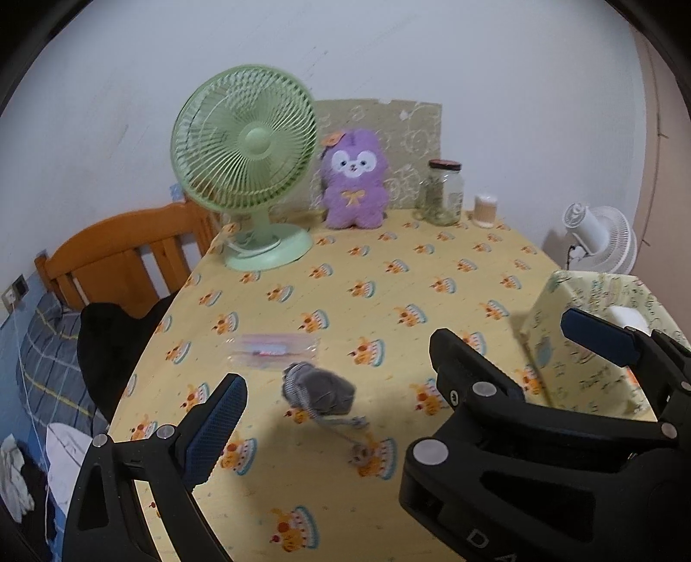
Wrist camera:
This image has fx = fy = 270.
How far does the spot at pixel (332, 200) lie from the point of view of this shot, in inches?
20.3 inches.

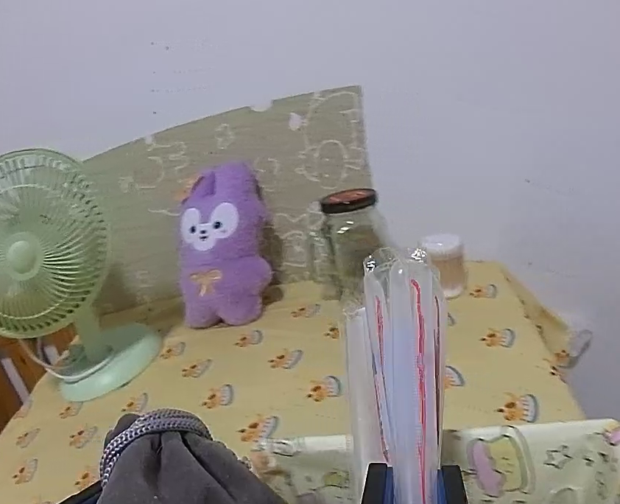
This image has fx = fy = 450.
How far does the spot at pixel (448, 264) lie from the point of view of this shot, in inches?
21.5 inches.

